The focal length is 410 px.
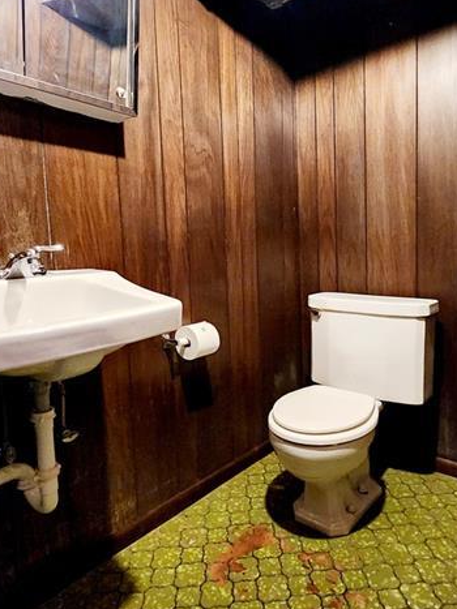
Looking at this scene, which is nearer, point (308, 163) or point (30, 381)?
point (30, 381)

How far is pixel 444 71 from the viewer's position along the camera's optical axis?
1.47 m

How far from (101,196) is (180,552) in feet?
3.90

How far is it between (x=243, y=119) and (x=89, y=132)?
2.30ft

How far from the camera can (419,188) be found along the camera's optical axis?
160 cm

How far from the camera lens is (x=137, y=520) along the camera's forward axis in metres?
1.48

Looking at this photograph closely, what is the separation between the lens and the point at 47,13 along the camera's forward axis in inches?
42.5

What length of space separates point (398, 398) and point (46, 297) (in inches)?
49.7

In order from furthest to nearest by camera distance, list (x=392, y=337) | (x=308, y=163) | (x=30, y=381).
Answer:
(x=308, y=163) → (x=392, y=337) → (x=30, y=381)

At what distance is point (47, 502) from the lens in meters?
1.14

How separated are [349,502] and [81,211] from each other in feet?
4.35

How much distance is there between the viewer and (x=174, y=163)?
1475mm

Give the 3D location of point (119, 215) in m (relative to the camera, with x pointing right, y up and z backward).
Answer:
(-0.35, 0.30, -1.34)

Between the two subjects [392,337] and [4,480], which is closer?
[4,480]

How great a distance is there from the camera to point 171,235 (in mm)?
1491

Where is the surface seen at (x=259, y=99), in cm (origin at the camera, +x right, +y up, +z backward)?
(14, 91, -174)

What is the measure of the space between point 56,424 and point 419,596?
1138 millimetres

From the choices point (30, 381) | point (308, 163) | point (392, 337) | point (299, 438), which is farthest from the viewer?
point (308, 163)

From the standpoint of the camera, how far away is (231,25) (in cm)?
160

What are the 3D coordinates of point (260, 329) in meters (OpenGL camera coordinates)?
(0.15, -0.11, -1.86)

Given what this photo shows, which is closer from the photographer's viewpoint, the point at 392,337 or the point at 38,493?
the point at 38,493

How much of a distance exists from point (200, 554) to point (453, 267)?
1.39 m

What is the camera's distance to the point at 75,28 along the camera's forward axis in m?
1.14
